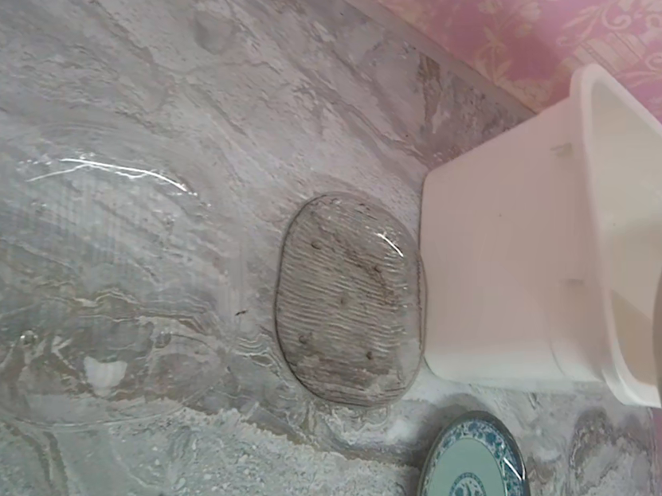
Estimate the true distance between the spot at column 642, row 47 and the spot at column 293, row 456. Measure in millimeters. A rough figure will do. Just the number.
540
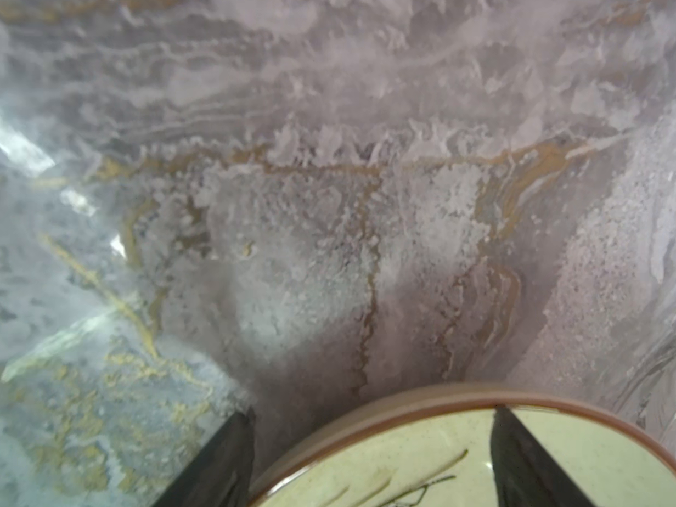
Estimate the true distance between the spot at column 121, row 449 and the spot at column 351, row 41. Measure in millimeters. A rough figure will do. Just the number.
113
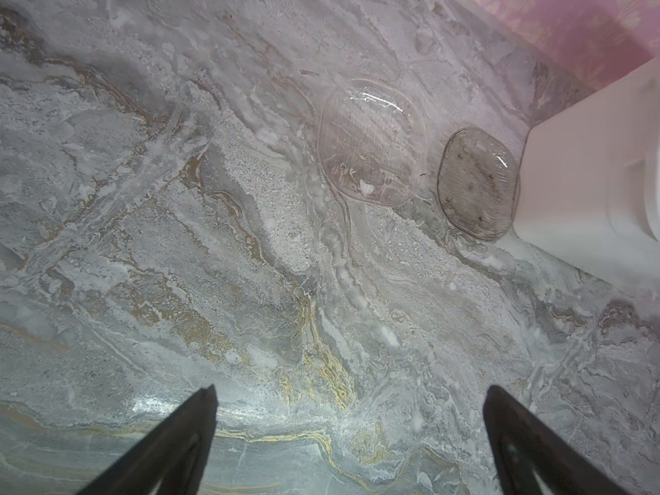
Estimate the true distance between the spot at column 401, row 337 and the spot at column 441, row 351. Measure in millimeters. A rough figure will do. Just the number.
65
